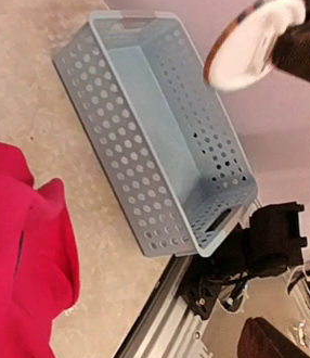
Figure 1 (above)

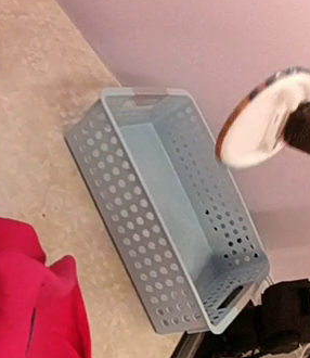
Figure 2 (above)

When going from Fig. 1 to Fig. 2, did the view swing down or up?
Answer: up
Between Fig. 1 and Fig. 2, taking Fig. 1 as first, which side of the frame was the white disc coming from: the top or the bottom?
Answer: the top
